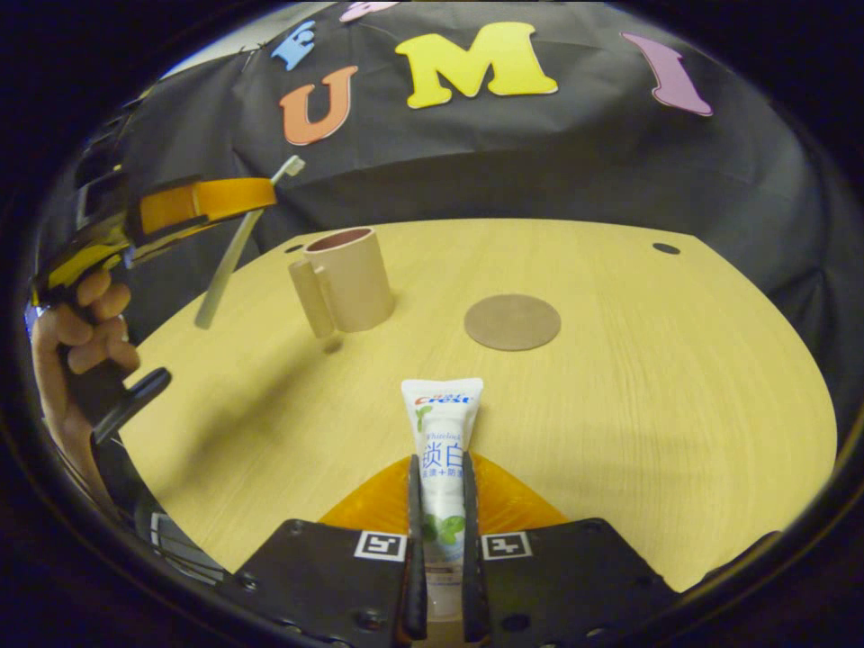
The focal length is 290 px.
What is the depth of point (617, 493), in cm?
12.2
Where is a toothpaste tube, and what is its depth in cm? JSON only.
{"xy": [441, 423], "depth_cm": 14.5}
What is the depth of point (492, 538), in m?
0.061
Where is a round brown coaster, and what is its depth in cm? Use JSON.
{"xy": [512, 321], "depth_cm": 27.6}
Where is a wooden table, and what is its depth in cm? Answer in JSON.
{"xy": [679, 378], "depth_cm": 18.1}
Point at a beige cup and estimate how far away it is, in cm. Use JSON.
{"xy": [345, 280], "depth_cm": 25.7}
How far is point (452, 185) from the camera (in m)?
0.609
